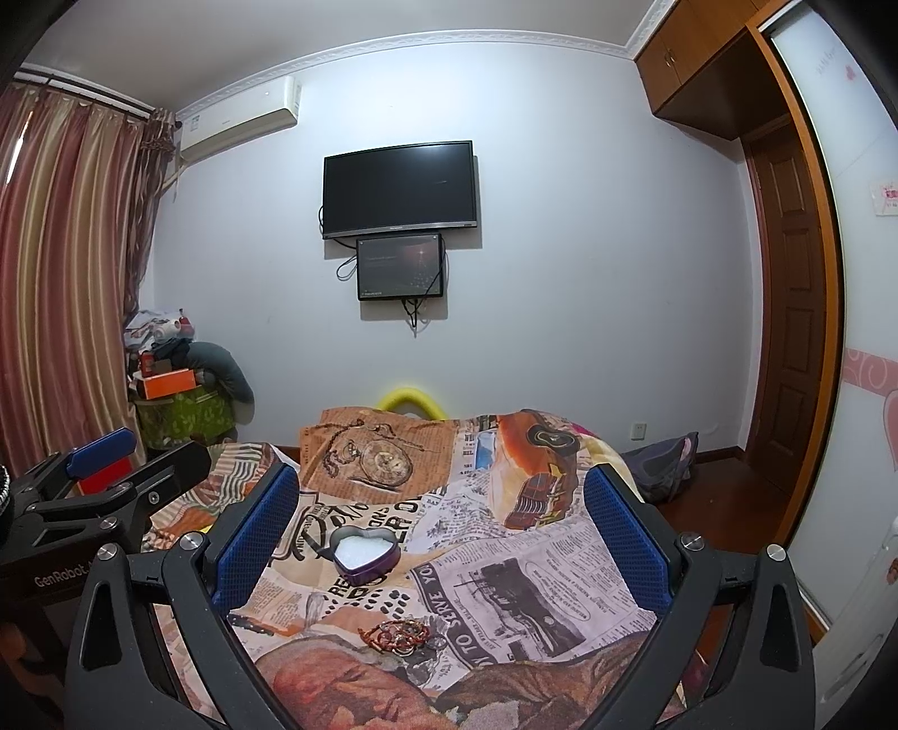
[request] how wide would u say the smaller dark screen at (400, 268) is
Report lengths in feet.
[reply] The width across the smaller dark screen at (400, 268) works out to 1.2 ft.
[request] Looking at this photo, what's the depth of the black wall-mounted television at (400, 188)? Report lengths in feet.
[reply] The scene depth at the black wall-mounted television at (400, 188) is 4.7 ft.
